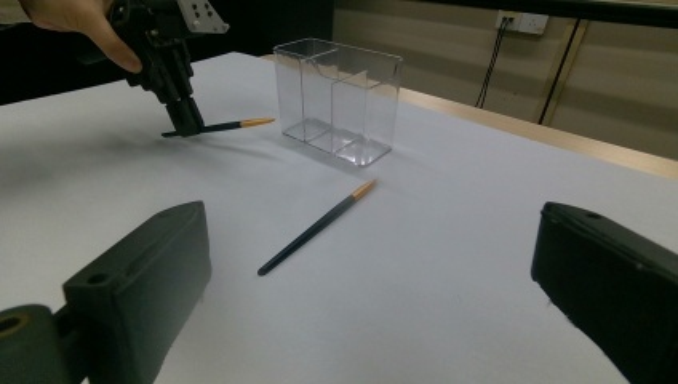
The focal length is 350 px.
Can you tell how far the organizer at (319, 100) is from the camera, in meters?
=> Approximately 0.350 m
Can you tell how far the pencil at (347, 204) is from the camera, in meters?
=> Approximately 0.304 m
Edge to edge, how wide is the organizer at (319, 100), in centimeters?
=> Approximately 13.1 cm
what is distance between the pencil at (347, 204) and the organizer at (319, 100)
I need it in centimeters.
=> Approximately 11.7 cm
